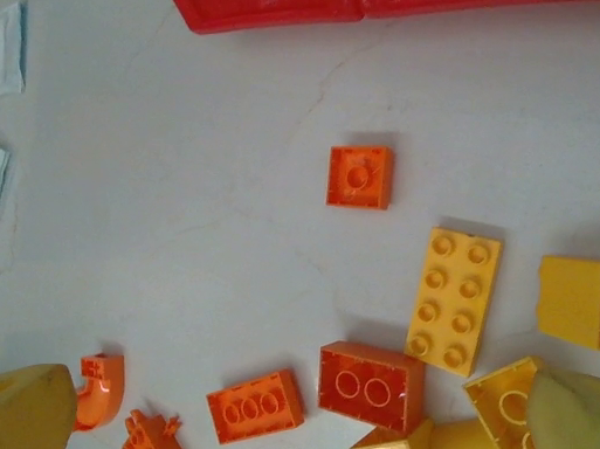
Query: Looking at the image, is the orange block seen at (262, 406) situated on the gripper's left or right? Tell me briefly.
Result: Left, as far as I can tell.
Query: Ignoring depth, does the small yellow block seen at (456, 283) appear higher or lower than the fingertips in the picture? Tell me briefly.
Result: The small yellow block seen at (456, 283) is higher in the picture.
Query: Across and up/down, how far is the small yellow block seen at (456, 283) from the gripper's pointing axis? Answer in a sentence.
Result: The gripper should go 7.1 centimetres to the right and 4.6 centimetres down.
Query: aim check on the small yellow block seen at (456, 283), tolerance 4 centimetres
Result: No
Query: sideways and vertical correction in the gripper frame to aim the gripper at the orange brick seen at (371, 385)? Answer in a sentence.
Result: In the gripper frame, pointing the fingers straight at the orange brick seen at (371, 385) calls for a shift of 3.4 centimetres to the right and 9.6 centimetres down.
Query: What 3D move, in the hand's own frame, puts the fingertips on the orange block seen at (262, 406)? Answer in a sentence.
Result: The fingertips will meet the orange block seen at (262, 406) after a gripper-frame move of 2.1 centimetres to the left, 14.3 centimetres down and 12.3 centimetres forward.
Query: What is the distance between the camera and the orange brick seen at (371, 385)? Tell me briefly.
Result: 22.0 centimetres or so.
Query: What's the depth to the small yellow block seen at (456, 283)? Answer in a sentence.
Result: I'd estimate 20.9 centimetres.
